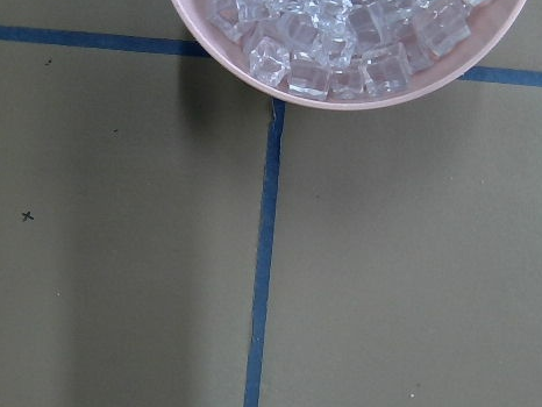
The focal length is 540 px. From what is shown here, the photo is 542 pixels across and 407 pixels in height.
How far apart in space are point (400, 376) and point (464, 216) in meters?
0.121

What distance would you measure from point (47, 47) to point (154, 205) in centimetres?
13.1

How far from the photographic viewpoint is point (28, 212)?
378mm

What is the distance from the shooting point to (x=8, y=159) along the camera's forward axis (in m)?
0.376

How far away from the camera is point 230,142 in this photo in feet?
1.227

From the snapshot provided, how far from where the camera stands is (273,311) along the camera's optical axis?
0.377 metres

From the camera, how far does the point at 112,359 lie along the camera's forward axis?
14.95 inches

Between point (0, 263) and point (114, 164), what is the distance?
0.107m

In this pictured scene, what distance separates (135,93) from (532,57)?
27.5cm

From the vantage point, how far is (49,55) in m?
0.374

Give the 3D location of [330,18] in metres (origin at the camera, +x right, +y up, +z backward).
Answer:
(0.035, 0.107, -0.311)

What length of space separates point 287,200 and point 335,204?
1.31 inches

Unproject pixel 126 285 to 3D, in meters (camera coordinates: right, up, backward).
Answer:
(-0.102, -0.058, -0.378)

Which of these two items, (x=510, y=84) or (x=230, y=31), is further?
(x=510, y=84)

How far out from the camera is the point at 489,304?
1.230ft

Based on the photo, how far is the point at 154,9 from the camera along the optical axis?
1.220 feet

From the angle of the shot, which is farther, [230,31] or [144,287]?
[144,287]

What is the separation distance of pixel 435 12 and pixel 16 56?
10.93 inches

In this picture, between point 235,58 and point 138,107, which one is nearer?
point 235,58

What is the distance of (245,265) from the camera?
0.376 metres

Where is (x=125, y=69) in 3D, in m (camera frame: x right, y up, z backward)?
(-0.101, 0.093, -0.373)
